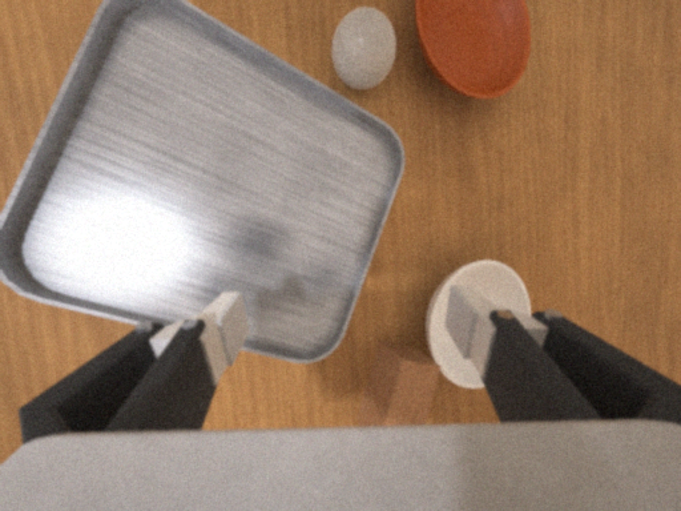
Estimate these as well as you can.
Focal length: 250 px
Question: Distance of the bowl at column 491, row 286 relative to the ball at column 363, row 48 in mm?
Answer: 197

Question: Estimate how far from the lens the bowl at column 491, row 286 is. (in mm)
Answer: 213

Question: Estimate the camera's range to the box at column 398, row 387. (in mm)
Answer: 160

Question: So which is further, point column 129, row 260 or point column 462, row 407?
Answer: point column 462, row 407

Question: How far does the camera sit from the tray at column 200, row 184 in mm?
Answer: 149

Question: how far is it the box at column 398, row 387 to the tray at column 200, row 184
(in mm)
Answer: 174

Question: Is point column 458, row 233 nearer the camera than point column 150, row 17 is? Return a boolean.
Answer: false

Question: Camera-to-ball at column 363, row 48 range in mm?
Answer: 142

